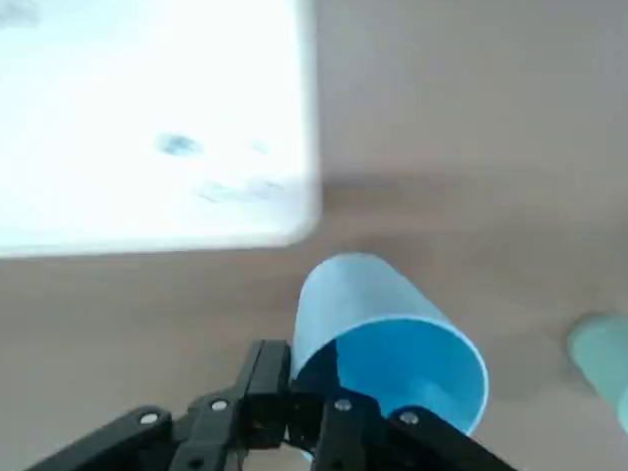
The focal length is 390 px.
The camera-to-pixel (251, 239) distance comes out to 12.3 inches.
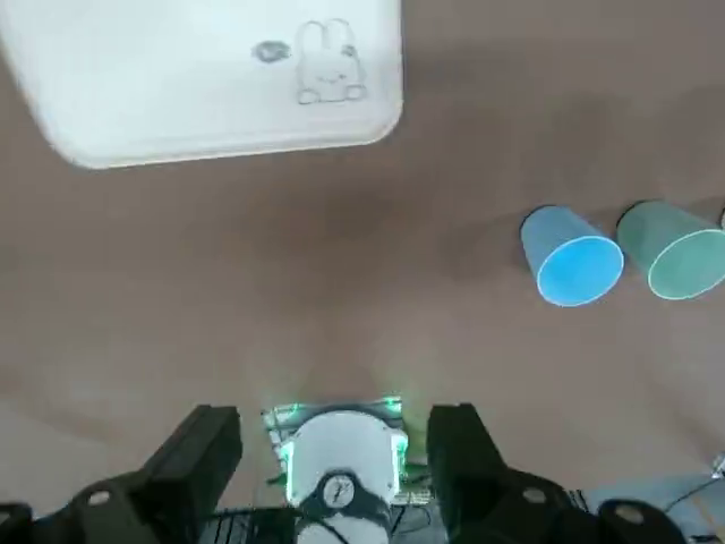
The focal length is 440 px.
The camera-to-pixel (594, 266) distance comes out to 16.4 inches.
